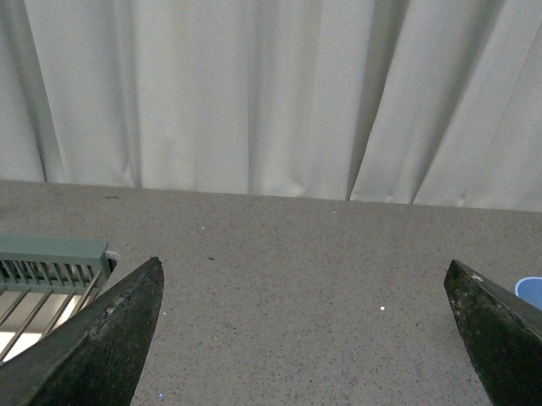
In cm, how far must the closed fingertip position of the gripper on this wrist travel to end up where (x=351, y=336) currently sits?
34.2

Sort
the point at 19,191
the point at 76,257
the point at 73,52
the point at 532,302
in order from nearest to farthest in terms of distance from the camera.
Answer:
1. the point at 532,302
2. the point at 76,257
3. the point at 73,52
4. the point at 19,191

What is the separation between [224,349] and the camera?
0.379 m

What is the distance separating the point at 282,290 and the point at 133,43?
0.433 metres

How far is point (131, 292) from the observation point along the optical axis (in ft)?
0.264

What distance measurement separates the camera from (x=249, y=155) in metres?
0.618

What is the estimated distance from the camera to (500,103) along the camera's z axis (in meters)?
0.529

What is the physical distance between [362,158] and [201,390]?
459 millimetres

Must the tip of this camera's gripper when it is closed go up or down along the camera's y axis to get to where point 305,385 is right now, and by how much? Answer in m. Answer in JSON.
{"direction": "down", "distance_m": 0.164}

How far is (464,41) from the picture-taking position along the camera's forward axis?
0.504 meters

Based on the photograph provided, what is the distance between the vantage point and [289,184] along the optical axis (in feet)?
2.117

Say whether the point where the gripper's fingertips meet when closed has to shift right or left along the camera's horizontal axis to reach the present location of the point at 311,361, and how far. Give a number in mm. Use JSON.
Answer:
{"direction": "right", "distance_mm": 36}

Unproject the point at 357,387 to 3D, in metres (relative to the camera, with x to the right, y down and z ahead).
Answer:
(0.091, 0.189, 0.353)

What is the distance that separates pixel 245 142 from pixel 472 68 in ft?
1.231

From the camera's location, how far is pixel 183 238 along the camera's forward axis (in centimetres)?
53.4

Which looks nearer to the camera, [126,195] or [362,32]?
[362,32]

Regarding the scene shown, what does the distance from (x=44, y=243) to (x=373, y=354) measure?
1.527 feet

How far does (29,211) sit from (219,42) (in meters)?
0.424

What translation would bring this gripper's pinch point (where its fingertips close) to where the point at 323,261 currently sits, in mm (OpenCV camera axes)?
(70, 59, 408)

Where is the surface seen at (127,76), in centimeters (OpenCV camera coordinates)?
(-23.5, -21.6, 55.0)

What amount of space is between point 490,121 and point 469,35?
0.139m

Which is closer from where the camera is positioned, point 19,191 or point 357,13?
point 357,13

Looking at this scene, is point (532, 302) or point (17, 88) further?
point (17, 88)

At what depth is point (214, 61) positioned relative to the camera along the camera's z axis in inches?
20.44

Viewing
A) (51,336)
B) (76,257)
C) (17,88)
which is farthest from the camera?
(17,88)

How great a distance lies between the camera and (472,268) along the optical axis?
1.699 feet

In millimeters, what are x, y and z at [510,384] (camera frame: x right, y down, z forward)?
(54, 40, 75)
